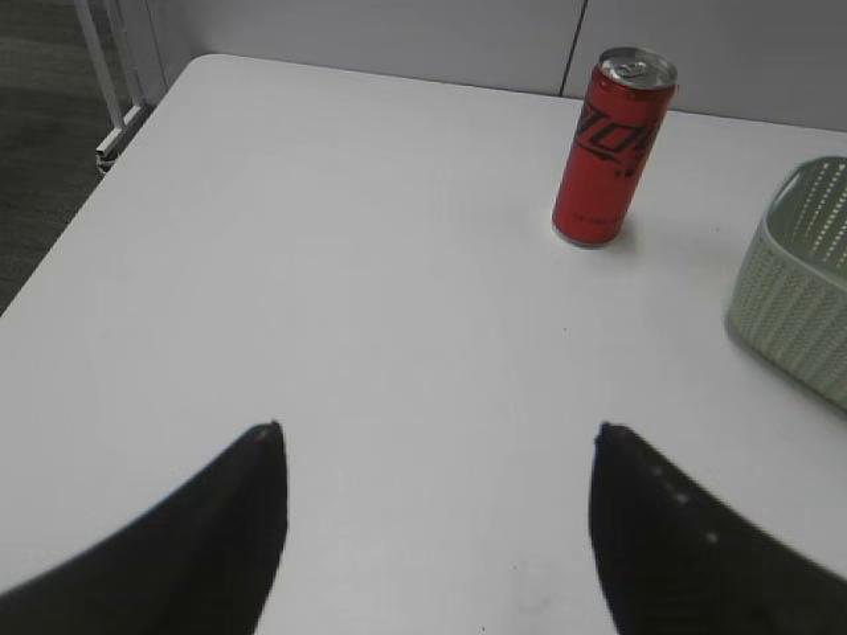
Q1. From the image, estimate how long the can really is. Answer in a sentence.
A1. That's around 14.9 cm.

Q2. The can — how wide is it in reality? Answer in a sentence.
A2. I'd estimate 5.5 cm.

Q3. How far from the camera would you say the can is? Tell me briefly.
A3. 46.1 cm from the camera.

